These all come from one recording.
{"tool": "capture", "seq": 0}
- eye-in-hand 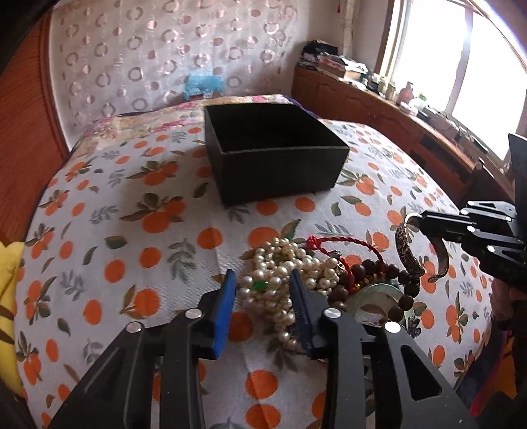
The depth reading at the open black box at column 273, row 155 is 15.6 centimetres.
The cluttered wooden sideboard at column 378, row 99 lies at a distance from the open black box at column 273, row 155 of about 147.5 centimetres.
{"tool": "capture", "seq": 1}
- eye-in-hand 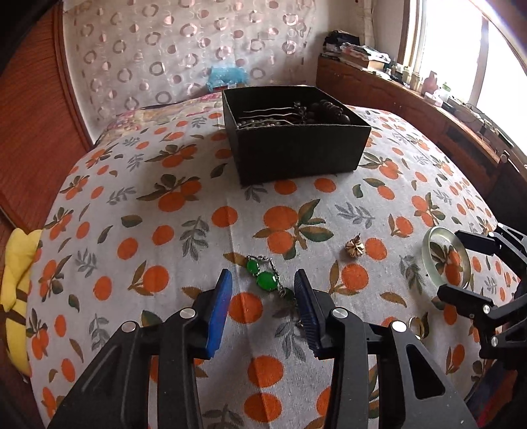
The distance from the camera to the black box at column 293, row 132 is 14.6 centimetres.
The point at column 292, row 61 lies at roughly 152.5 centimetres from the camera.
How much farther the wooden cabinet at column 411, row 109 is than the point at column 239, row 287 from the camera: 78.9 centimetres.
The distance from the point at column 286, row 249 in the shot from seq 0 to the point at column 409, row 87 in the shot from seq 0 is 170.6 centimetres.
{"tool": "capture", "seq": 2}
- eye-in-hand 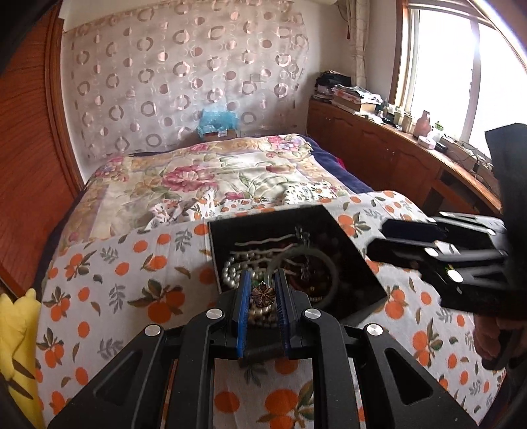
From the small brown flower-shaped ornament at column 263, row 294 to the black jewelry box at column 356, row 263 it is 9.1 centimetres.
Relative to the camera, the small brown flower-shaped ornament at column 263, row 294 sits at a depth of 17.8 centimetres.
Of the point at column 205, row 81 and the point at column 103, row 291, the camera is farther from the point at column 205, row 81.
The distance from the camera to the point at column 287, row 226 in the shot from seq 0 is 17.9 centimetres.
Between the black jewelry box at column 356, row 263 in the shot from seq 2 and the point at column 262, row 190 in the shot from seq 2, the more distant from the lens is the point at column 262, row 190 in the shot from seq 2.
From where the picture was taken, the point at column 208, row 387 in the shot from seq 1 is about 8.5 centimetres away.
